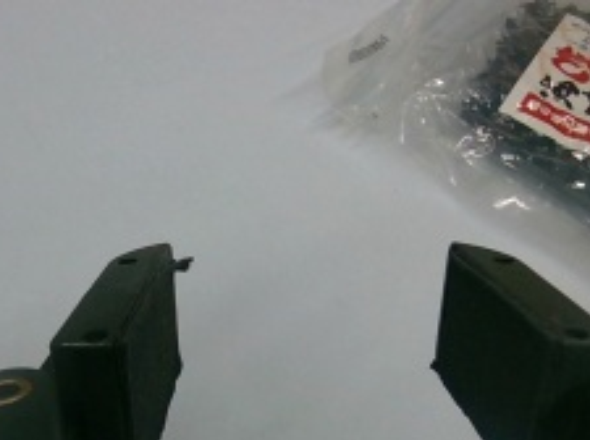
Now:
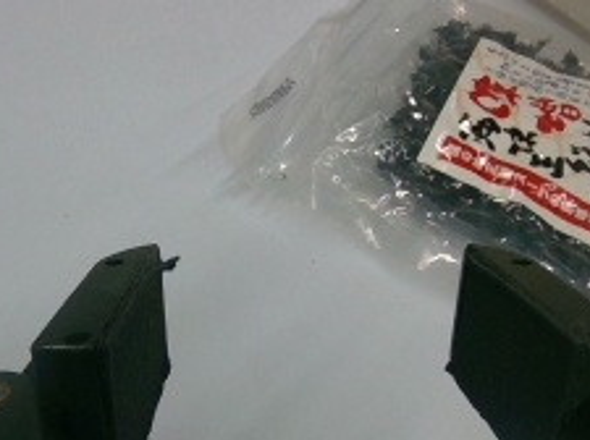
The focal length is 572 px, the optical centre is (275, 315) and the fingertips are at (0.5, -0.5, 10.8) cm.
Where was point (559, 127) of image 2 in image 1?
out of view
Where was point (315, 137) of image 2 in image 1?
[406, 84]
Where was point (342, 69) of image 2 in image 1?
[433, 30]
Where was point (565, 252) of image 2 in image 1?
out of view
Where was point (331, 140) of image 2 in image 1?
[421, 86]
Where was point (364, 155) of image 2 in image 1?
[450, 102]
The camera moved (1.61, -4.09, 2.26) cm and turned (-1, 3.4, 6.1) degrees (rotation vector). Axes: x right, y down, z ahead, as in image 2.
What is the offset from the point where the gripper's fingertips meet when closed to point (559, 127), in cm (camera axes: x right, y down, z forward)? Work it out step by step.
In image 1: out of view, so can't triangulate
Estimated depth ≈ 24.5 cm
Right of the camera ≈ 12.3 cm
Down from the camera ≈ -8.2 cm
Offset = (right, down, depth) - fingertips = (12.3, -8.2, 24.5) - (0.5, -0.5, 10.8) = (11.8, -7.7, 13.7) cm
Is that point where the fingertips would close? no
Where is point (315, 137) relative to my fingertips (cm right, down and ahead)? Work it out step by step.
In image 1: (406, 84)
Lens distortion: small
With the camera's turn undone = (406, 84) rotated by (1, -3.4, -6.1) degrees = (346, 64)
Shift in y = 64 - 137 = -73 px
Pixels from centre = 64 - 315 = -251 px
Depth = (focal length * move down - pixels from centre * move ahead) / shift = (572 * (-4.09) - (-251) * 2.26) / (-73) = (-2339.48 - (-567.26)) / (-73) = -1772.22 / (-73) = 24.3 cm
Right of the camera = (x - centre x) * depth / focal length = (315 - 275) * 24.3 / 572 = 1.7 cm
Down from the camera = (y - centre y) * depth / focal length = (137 - 315) * 24.3 / 572 = -7.6 cm
Offset = (right, down, depth) - fingertips = (1.7, -7.6, 24.3) - (0.5, -0.5, 10.8) = (1.2, -7.1, 13.5) cm
Is that point where the fingertips would close? no
